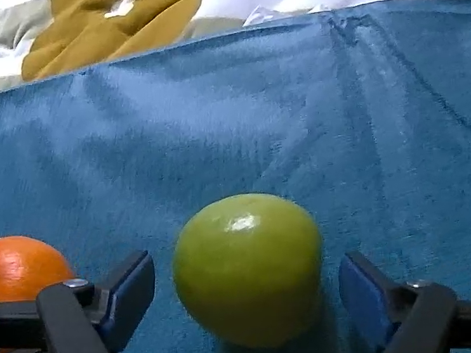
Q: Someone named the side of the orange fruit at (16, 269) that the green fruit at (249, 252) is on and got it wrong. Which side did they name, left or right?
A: Left.
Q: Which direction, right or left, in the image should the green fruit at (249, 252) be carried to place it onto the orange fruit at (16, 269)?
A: Left.
